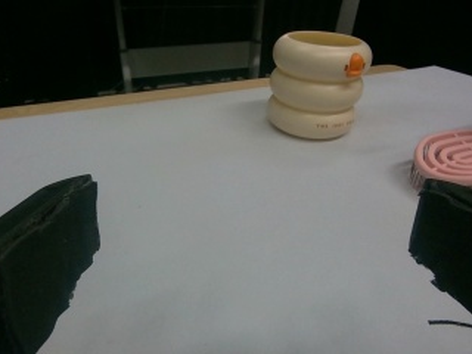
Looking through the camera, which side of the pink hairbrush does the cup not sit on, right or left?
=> Right.
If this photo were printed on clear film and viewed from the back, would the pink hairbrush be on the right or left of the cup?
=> Left.
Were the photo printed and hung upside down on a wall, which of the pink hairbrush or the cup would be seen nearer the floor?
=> The cup.
